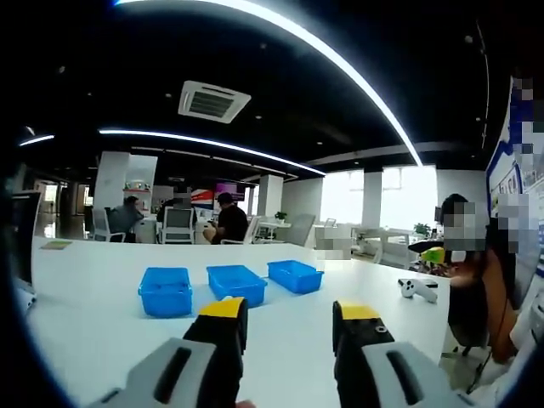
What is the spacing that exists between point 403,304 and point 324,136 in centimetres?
370.5

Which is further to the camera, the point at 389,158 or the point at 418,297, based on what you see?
the point at 389,158

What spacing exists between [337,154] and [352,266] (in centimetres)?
429.6

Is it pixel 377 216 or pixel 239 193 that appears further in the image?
pixel 377 216

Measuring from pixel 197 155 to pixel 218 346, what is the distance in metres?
5.382

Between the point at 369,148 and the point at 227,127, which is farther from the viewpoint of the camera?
the point at 369,148

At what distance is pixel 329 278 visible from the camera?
647mm

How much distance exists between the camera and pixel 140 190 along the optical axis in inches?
109.78

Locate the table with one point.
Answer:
(93,323)

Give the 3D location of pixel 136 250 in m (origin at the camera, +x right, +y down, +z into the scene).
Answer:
(-0.740, 0.142, 0.652)

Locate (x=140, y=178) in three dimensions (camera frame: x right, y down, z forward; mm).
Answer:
(-3077, -908, 2802)

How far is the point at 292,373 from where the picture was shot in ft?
0.621

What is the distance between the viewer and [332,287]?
0.549 meters

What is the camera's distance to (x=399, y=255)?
1.777 metres

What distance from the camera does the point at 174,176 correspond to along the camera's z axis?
4.414 metres

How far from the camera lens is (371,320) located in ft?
0.245

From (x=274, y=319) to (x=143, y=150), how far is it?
5.295m

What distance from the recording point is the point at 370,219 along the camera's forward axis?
4.689 metres

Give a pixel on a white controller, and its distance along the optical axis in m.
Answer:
(420, 288), 0.413 m
